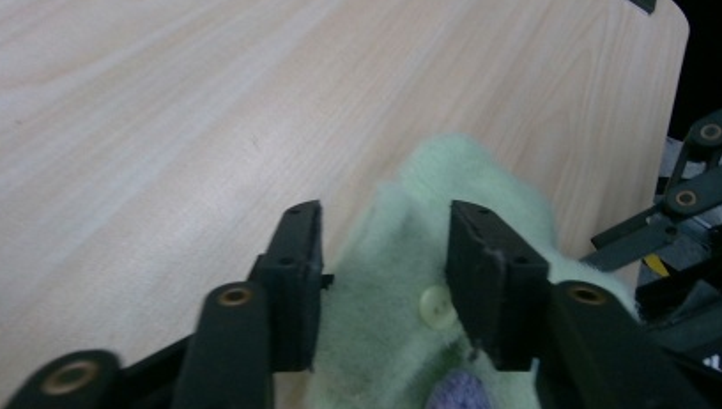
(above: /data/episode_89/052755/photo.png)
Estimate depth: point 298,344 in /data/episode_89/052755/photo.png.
approximately 7.3 cm
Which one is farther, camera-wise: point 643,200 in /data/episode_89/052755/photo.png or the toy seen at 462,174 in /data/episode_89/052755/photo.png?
point 643,200 in /data/episode_89/052755/photo.png
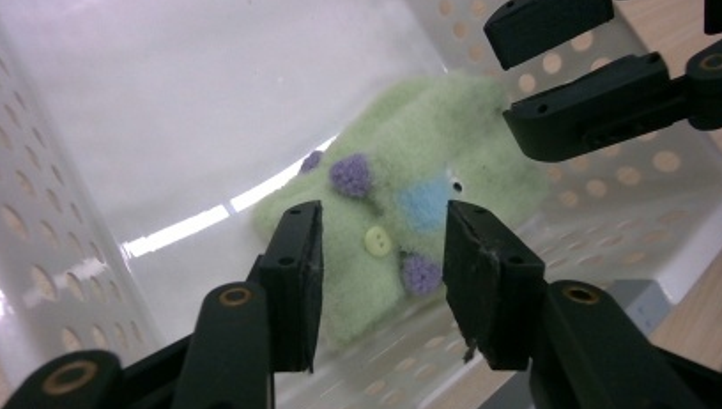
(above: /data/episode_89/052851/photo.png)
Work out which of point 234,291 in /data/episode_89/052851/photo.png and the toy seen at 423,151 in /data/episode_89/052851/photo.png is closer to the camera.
point 234,291 in /data/episode_89/052851/photo.png
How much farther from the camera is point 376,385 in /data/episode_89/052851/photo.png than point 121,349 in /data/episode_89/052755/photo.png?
3.9 cm
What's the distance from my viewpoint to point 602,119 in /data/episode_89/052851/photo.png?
approximately 11.1 cm
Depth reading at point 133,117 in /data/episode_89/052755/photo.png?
approximately 13.9 cm
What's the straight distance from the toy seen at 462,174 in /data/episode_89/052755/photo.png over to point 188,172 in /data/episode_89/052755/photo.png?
approximately 10.0 cm
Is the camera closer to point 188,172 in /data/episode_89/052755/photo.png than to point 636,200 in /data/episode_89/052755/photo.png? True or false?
true
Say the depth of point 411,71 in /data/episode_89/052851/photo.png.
approximately 21.5 cm
